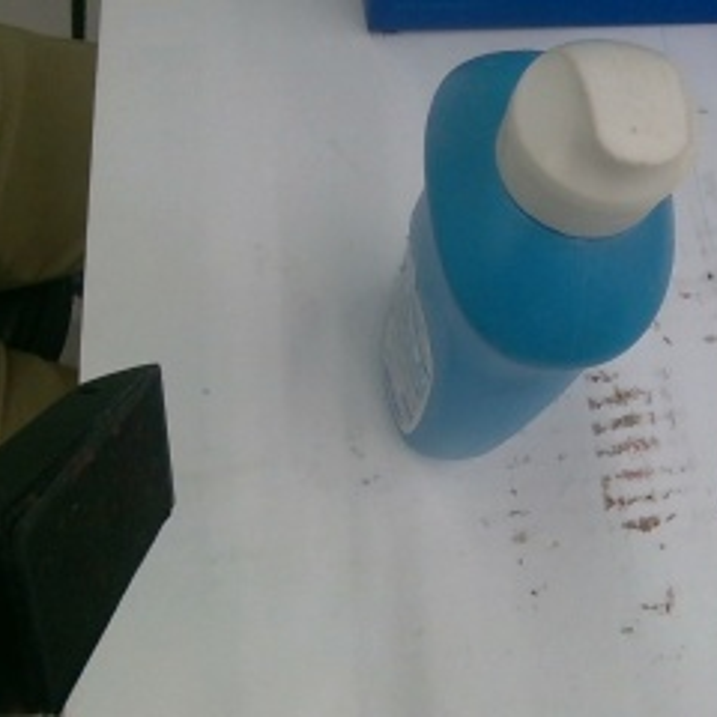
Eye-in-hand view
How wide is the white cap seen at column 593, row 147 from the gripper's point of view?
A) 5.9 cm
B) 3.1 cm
B
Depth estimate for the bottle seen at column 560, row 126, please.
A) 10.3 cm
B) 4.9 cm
A
